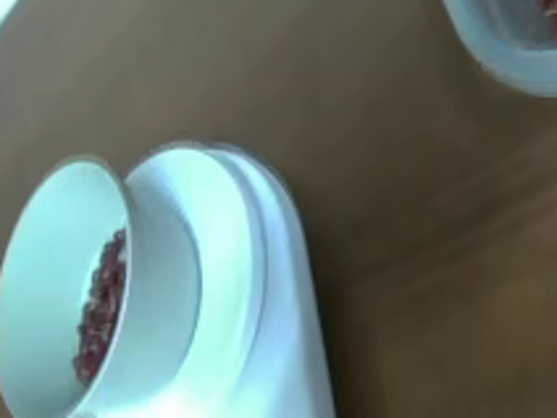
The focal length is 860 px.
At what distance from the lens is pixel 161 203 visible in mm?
388

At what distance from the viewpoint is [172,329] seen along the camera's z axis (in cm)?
35.5

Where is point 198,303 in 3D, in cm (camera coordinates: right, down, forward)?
(-3.5, 4.1, 36.8)

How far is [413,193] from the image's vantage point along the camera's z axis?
0.349 meters

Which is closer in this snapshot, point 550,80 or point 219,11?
point 550,80

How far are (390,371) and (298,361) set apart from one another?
0.037 m

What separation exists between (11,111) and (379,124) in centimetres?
39.9

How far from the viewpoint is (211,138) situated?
0.462 m

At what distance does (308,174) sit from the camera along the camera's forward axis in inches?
15.70

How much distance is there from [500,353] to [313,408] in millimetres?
76

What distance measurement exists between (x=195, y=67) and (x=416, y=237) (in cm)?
20.3

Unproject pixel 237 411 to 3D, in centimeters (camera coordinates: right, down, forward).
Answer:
(-1.8, 8.6, 35.9)

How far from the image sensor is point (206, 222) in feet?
1.250

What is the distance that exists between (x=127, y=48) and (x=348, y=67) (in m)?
0.209

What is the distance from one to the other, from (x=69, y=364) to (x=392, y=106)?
0.197 meters

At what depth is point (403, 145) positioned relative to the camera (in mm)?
360

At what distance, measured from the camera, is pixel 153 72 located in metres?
0.523

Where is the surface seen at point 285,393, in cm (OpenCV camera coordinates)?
(0.2, 7.4, 34.2)

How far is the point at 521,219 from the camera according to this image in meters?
0.310
